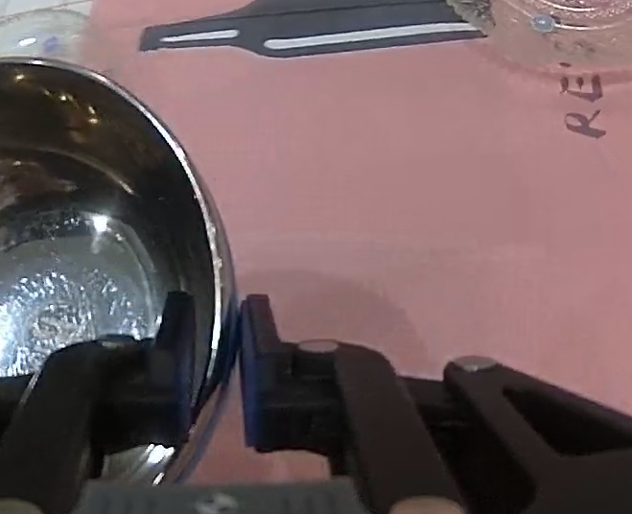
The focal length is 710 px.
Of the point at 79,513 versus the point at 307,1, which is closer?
the point at 79,513

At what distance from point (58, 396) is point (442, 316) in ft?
0.655

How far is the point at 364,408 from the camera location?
0.084 m

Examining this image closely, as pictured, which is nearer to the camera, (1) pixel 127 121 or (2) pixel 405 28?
(1) pixel 127 121

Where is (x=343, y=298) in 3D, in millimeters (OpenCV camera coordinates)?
(11, 16, 277)

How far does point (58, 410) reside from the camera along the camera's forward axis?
0.258ft

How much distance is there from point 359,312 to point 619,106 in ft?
0.448

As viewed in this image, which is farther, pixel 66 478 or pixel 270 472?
pixel 270 472

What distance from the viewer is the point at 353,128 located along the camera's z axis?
0.303 m

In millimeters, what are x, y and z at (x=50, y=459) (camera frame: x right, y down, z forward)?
(-26, 21, 68)

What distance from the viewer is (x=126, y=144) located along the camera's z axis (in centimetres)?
15.6

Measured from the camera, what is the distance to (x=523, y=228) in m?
0.270

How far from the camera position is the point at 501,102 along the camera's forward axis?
291 millimetres

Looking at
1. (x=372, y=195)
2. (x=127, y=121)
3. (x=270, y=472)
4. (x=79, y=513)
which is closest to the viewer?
(x=79, y=513)

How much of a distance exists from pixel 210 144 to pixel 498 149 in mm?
126

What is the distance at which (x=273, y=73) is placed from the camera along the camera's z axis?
32.4cm

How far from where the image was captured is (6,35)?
14.56 inches

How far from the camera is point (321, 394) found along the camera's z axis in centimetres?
9.6

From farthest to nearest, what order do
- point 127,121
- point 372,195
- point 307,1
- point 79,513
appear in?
point 307,1, point 372,195, point 127,121, point 79,513

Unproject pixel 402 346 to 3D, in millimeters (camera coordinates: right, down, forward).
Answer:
(32, 34, 266)

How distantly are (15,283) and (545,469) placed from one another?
0.148m

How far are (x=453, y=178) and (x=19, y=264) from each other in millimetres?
174

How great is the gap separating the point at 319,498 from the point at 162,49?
0.318 m
